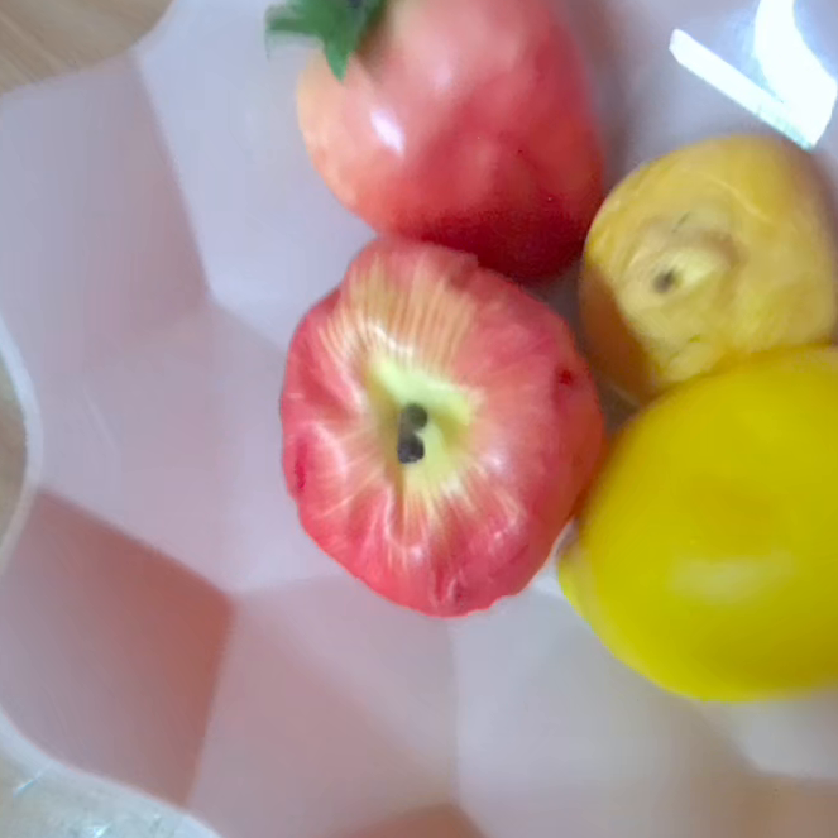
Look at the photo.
Shove the wrinkled red apple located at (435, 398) away from the small wrinkled yellow fruit located at (713, 283): does it go right or left in this picture?

Left

If the wrinkled red apple and the small wrinkled yellow fruit located at (713, 283) swapped places, which way would the wrinkled red apple have to move across the image, right or left?

Right

